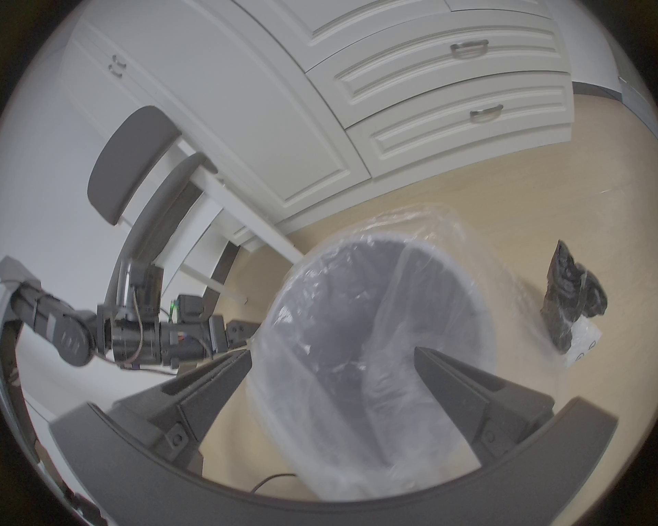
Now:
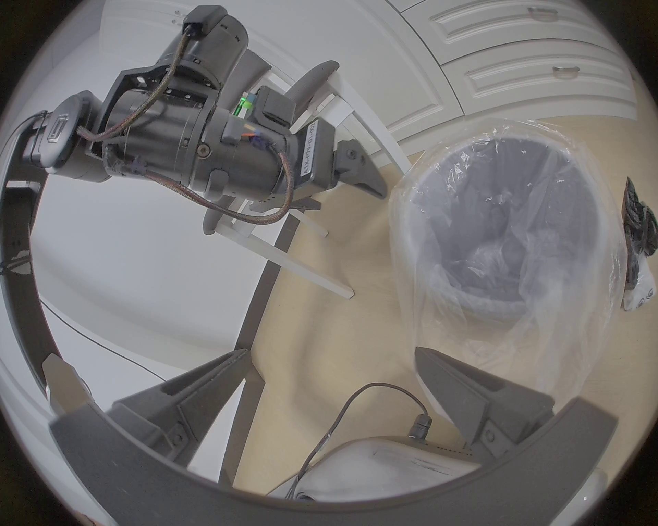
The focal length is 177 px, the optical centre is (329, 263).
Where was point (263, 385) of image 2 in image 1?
[203, 459]
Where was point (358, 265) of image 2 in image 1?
hidden
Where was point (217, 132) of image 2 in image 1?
moved
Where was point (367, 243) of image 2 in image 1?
hidden
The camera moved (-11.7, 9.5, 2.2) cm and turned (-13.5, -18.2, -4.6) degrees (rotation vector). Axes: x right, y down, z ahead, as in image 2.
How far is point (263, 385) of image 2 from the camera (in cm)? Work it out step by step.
Match in image 1: (203, 459)
Lens distortion: too large to triangulate
Depth by eye ≈ 68.5 cm
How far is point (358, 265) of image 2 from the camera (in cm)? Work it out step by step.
Match in image 1: hidden, so can't triangulate
Depth by eye ≈ 58.8 cm
